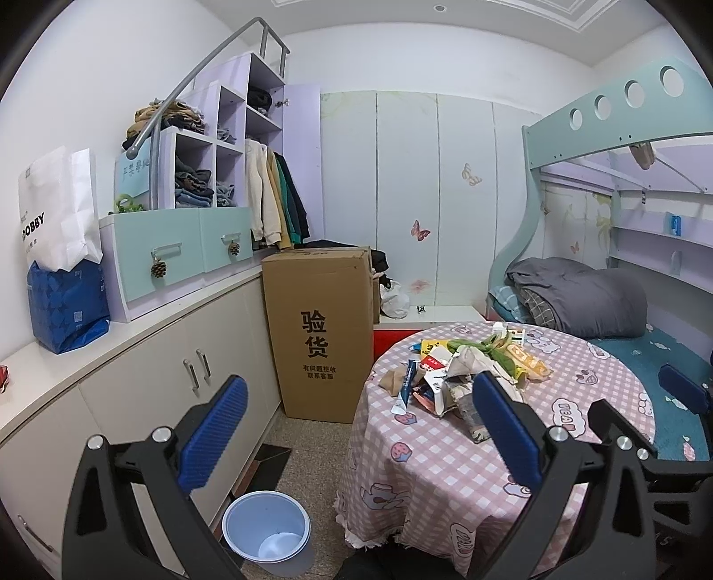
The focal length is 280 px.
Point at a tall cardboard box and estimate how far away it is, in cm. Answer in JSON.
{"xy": [317, 292], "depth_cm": 109.7}
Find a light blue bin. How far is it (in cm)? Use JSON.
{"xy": [266, 526], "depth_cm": 61.9}
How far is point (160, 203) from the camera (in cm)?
67.4
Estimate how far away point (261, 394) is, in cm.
111.2
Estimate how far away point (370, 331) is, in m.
1.15
